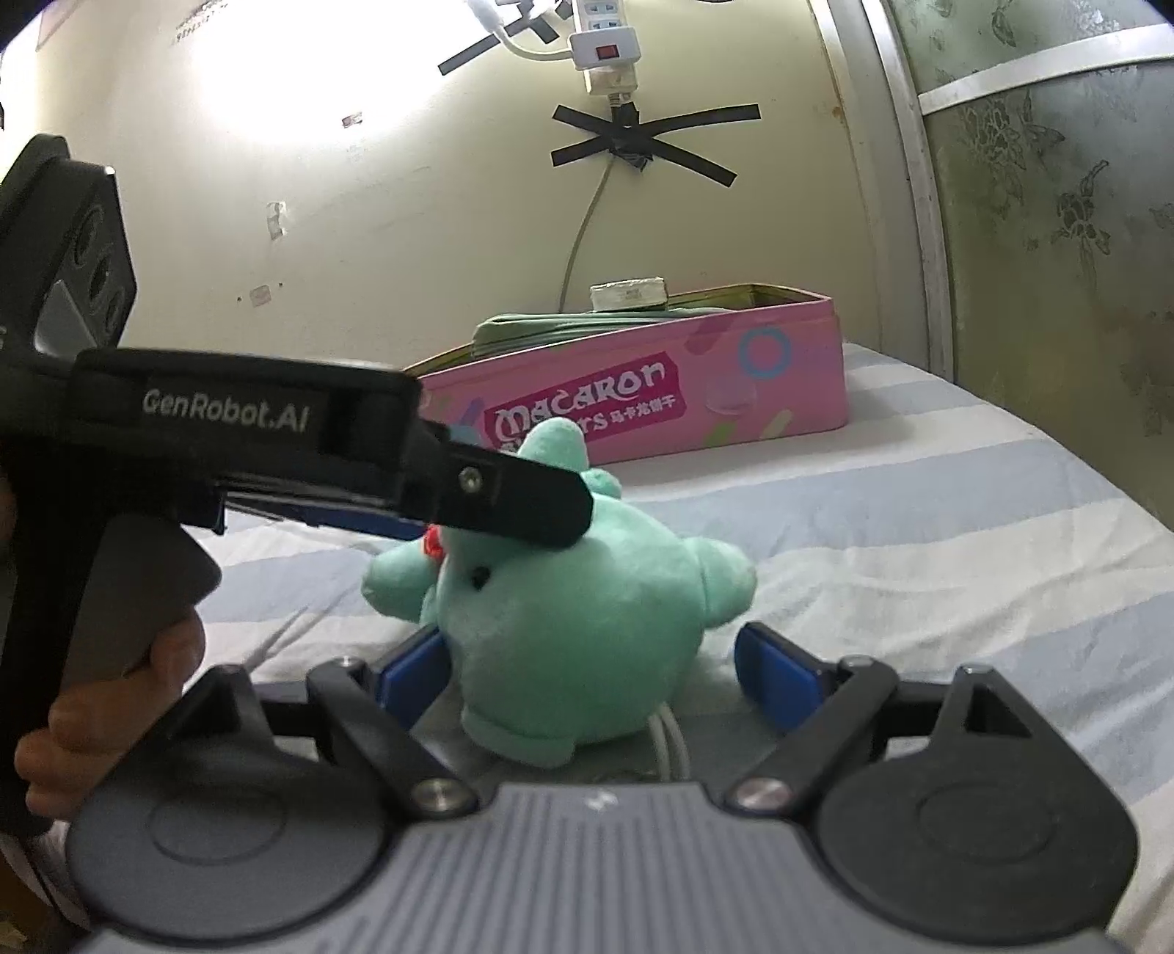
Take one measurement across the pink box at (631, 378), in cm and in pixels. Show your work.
True span ≈ 7.4 cm
Endpoints: (624, 330), (643, 457)
Span in the image = √((643 − 624)² + (457 − 330)²) = 128 px
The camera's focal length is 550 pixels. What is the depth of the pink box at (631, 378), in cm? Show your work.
Distance from the camera = focal length × true span / span in the image = 550 × 7.4 / 128 = 31.8 cm
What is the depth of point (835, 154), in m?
0.491
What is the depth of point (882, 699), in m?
0.080
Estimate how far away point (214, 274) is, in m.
0.522
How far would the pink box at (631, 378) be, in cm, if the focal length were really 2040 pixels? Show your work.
Distance from the camera = focal length × true span / span in the image = 2040 × 7.4 / 128 = 117.9 cm
